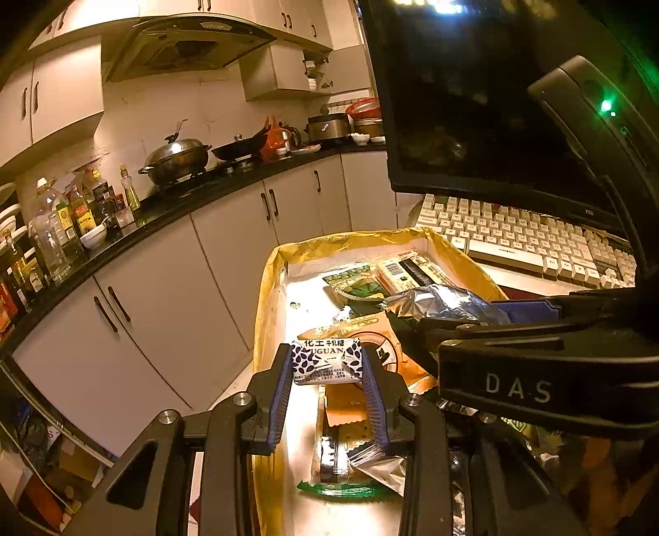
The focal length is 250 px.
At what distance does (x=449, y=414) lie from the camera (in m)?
0.071

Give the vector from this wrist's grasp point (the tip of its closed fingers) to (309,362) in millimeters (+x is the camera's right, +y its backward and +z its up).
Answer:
(-7, 20, -1)

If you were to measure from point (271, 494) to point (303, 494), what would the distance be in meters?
0.030

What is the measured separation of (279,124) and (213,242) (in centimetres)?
125.9

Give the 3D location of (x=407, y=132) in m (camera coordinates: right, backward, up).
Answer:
(0.125, -0.323, 0.233)

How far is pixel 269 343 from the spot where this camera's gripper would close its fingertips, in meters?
0.060

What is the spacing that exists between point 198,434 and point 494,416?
0.097 metres

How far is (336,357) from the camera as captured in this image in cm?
11.1

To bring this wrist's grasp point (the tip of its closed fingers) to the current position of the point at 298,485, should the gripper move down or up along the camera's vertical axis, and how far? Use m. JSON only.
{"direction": "down", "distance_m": 0.075}

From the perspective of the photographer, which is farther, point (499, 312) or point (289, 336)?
point (289, 336)

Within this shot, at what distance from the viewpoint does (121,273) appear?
0.559 meters

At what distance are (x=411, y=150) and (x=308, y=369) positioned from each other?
0.366 metres

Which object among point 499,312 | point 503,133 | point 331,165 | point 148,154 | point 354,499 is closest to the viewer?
point 354,499

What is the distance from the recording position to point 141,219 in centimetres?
69.1

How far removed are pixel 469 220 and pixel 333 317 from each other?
0.790 feet

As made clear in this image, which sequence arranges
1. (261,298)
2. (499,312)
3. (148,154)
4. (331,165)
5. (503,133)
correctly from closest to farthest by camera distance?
(499,312)
(261,298)
(503,133)
(148,154)
(331,165)

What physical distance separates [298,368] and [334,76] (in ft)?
7.792

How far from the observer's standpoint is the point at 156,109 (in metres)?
0.848

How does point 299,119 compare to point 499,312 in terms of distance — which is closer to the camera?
point 499,312

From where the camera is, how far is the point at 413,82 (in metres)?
0.263

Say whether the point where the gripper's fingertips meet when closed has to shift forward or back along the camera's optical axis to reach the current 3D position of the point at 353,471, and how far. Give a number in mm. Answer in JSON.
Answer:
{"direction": "back", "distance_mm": 25}

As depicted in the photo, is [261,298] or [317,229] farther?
[317,229]

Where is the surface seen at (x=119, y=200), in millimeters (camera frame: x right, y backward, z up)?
(-887, -767, 359)

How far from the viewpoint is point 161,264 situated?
680 millimetres

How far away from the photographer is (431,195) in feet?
1.172

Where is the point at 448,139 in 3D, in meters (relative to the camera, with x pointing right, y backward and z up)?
(0.182, -0.300, 0.215)

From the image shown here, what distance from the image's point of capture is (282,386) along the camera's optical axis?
8.8 cm
